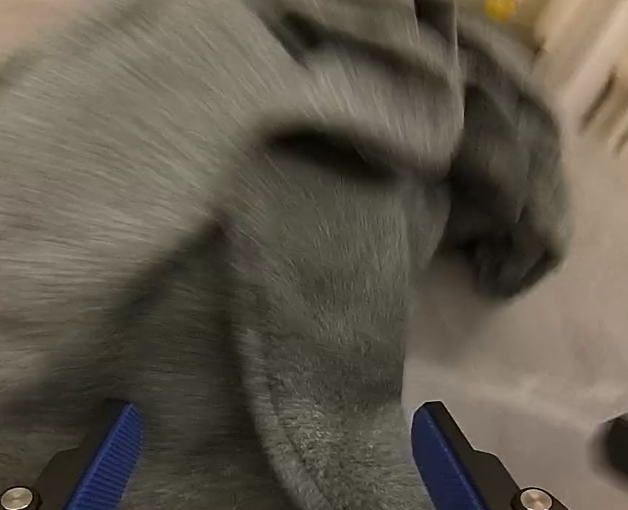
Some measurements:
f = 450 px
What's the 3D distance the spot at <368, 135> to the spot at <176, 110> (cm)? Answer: 5.1 cm.
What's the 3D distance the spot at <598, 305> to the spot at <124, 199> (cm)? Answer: 34.1 cm.
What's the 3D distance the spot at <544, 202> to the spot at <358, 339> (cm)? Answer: 12.4 cm.
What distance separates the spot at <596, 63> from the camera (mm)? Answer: 1468 mm.
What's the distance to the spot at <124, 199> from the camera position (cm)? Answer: 10.6 cm.
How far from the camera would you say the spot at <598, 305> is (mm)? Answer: 309 mm.
